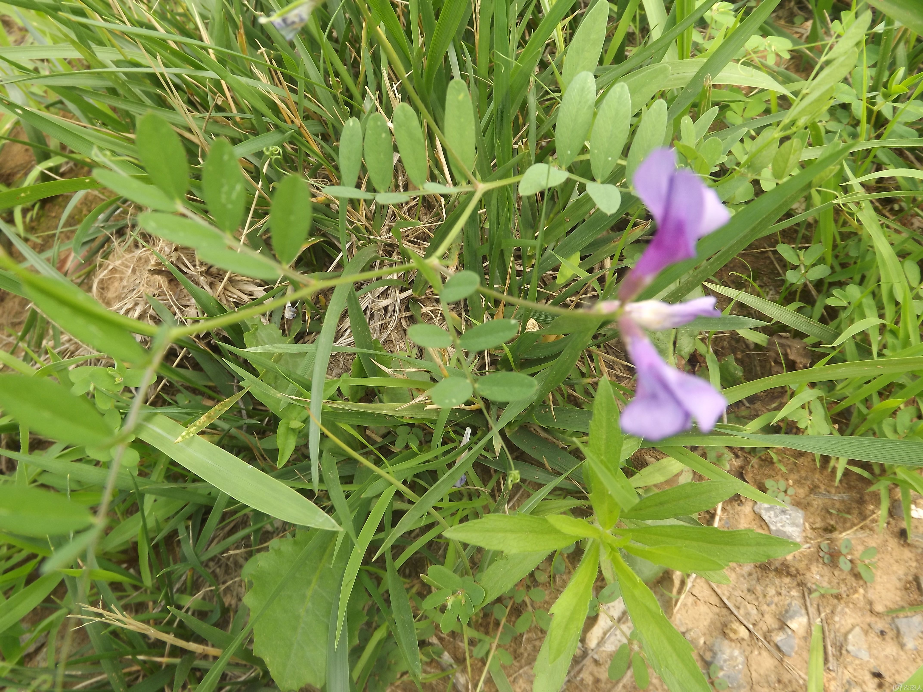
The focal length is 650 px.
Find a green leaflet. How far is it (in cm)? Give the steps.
Position in the image: (511, 533)
Edges: (446, 530), (573, 537)
Apparent size = sqrt((573 - 446)^2 + (537 - 530)^2) = 127 px
Physical size: about 2.7 cm
Depth = focal length * physical size / apparent size = 650 * 2.7 / 127 = 13.8 cm
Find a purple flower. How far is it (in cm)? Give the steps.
Position in the image: (672, 215)
Edges: (635, 294), (674, 152)
Apparent size = sqrt((674 - 635)^2 + (294 - 152)^2) = 147 px
Physical size: about 2.1 cm
Depth = focal length * physical size / apparent size = 650 * 2.1 / 147 = 9.3 cm
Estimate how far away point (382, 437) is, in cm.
19.0
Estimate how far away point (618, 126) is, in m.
0.133
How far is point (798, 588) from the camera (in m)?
0.173
